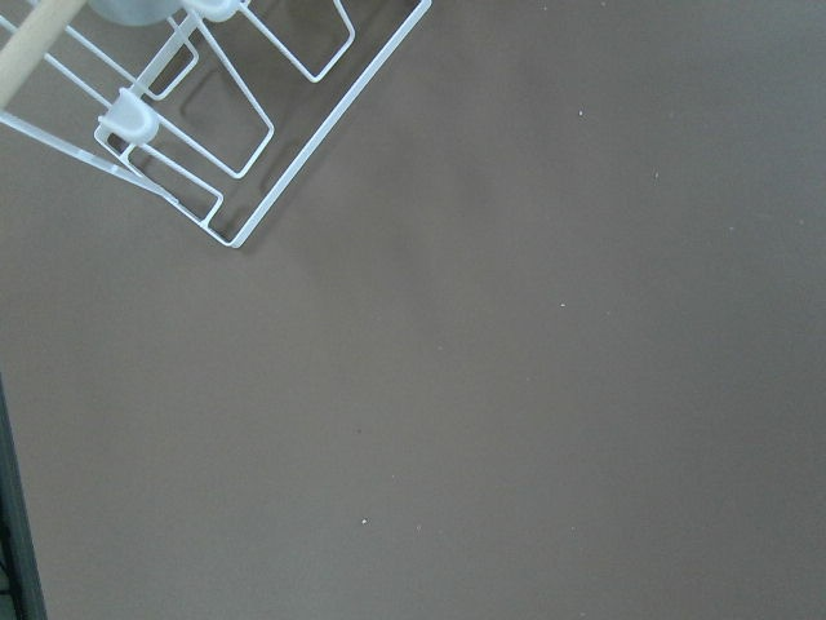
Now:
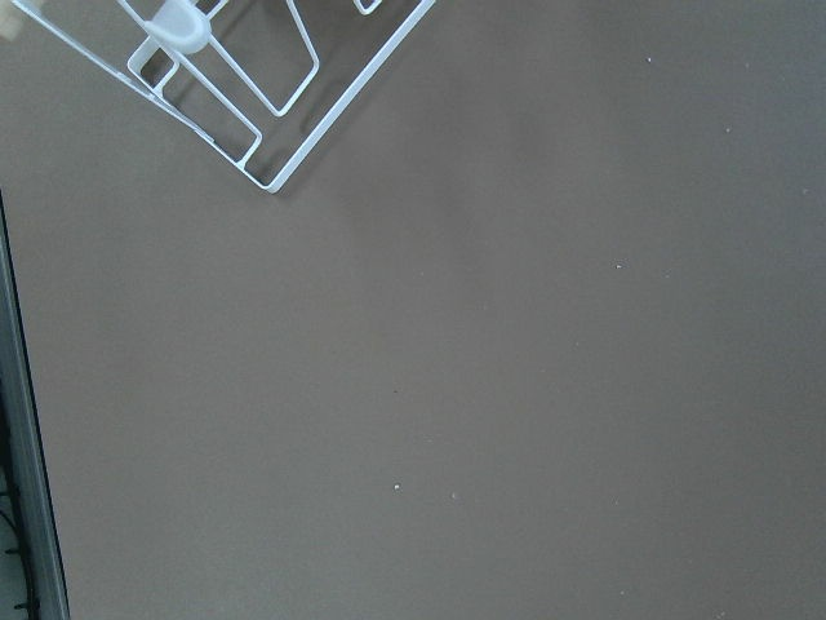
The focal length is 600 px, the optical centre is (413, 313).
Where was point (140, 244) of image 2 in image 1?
[111, 302]
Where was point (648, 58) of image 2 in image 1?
[579, 112]
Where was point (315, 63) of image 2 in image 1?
[270, 129]
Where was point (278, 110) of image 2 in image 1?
[236, 173]
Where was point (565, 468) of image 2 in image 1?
[521, 498]
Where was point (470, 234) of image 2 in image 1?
[422, 281]
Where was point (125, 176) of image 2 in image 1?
[96, 238]
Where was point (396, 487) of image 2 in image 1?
[363, 522]
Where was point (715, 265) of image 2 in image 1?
[651, 301]
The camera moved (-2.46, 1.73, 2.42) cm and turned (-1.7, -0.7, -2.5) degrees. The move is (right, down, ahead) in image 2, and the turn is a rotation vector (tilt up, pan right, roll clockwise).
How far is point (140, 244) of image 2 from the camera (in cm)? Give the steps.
In image 1: (111, 302)
Lens distortion: small
Corrected for the turn = (111, 302) rotated by (1.7, 0.7, 2.5) degrees = (121, 271)
Shift in y = 271 − 244 = 27 px
Pixels from centre = 271 − 313 = -42 px
Depth = (focal length × move down − pixels from centre × move ahead) ÷ shift = (600 × 1.73 − (-42) × 2.42) ÷ 27 = (1038 − (-101.64)) ÷ 27 = 1139.64 ÷ 27 = 42.2 cm
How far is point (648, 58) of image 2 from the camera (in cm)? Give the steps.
In image 1: (579, 112)
Lens distortion: small
Corrected for the turn = (579, 112) rotated by (1.7, 0.7, 2.5) degrees = (598, 99)
Shift in x = 598 − 648 = -50 px
Pixels from centre = 598 − 413 = 185 px
Depth = (focal length × move right − pixels from centre × move ahead) ÷ shift = (600 × (-2.46) − 185 × 2.42) ÷ (-50) = (-1476 − 447.7) ÷ (-50) = -1923.7 ÷ (-50) = 38.5 cm
